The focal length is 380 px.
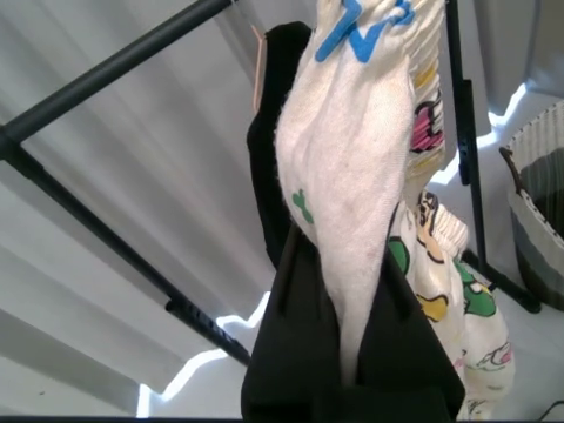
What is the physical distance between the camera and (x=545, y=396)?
979mm

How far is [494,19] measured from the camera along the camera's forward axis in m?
1.373

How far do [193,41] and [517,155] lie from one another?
903mm

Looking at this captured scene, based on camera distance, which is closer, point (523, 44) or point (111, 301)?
point (111, 301)

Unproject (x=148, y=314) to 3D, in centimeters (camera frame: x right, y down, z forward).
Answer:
(-43.8, 33.9, 126.4)

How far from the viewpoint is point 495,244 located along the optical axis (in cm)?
130.5

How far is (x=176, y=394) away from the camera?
138.5 centimetres

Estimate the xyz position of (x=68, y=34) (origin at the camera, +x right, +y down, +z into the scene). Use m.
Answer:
(-0.434, -0.361, 0.786)

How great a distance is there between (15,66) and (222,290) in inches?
35.63

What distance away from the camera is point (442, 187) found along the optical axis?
1.485 meters

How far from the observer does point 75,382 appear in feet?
4.062

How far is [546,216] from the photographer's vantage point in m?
1.180

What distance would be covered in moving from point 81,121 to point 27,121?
503mm

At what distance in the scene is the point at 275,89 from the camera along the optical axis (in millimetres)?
547

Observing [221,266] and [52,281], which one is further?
[221,266]

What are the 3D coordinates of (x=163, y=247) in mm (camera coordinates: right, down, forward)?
(-368, 112, 1201)

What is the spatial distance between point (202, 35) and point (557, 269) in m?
1.009

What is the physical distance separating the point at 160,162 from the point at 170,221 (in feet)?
0.650

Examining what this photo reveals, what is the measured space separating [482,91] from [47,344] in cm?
179.4

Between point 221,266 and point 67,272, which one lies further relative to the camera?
point 221,266

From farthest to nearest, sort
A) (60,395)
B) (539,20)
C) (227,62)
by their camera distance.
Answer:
(539,20), (60,395), (227,62)

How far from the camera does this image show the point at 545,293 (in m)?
1.054

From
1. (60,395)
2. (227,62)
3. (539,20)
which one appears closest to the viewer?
(227,62)
